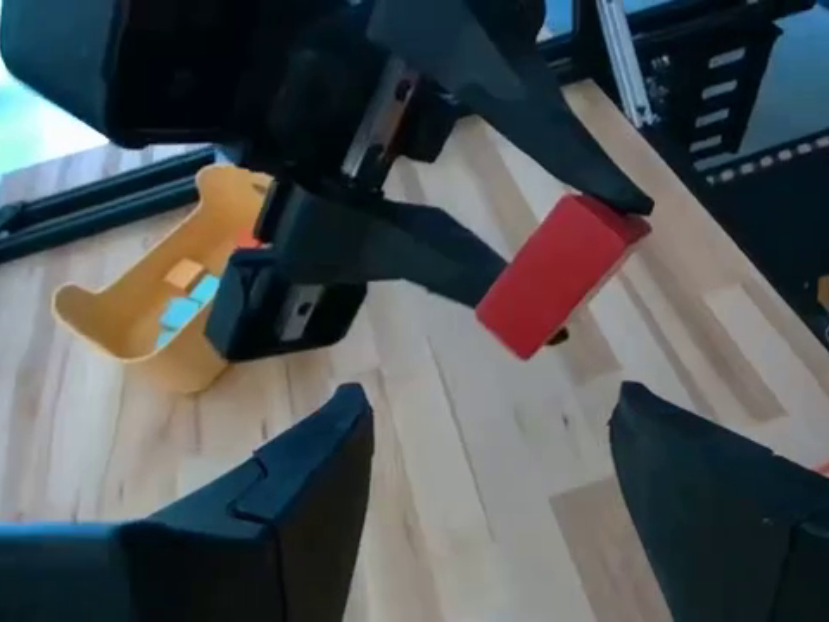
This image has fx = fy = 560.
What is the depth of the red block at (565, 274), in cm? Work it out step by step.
Real size ≈ 1.7 cm
Opposite edges: (527, 241), (591, 297)
Apparent size = √((591 − 527)² + (297 − 241)²) = 85 px
Depth = focal length × real size ÷ apparent size = 560 × 1.7 ÷ 85 = 11.2 cm
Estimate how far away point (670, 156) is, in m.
0.552
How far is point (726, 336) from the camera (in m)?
0.426
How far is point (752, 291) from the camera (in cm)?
44.4
